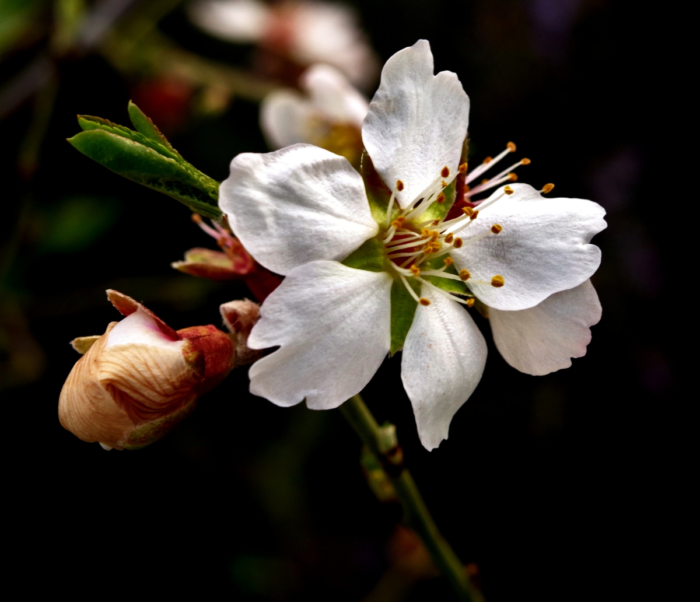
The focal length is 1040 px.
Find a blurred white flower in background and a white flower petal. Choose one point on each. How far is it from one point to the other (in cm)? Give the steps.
Blurred white flower in background: pixel (316, 113), depth ≈ 14.7 cm
White flower petal: pixel (415, 122), depth ≈ 9.4 cm
Difference across the image ≈ 1.5 cm
Depth difference = 14.7 - 9.4 = 5.3 cm
Total distance = √(difference across the image² + depth difference²) = √(1.5² + 5.3²) = 5.5 cm
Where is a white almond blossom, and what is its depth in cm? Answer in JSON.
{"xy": [407, 258], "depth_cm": 9.8}
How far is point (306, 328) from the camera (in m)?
0.087
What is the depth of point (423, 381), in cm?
9.0
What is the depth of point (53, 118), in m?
0.164
